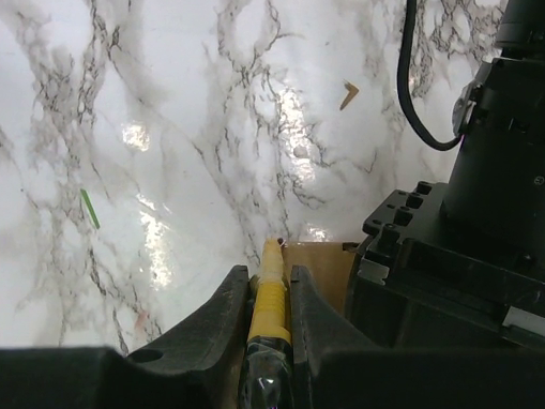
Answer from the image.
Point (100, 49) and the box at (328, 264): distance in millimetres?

About 213 mm apart.

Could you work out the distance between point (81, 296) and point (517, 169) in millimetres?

Best guess: 249 mm.

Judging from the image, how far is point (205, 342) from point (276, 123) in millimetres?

I'd say 213 mm.

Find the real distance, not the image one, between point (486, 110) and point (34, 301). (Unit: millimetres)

Close to 270 mm.

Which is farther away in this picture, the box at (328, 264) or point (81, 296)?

That would be point (81, 296).

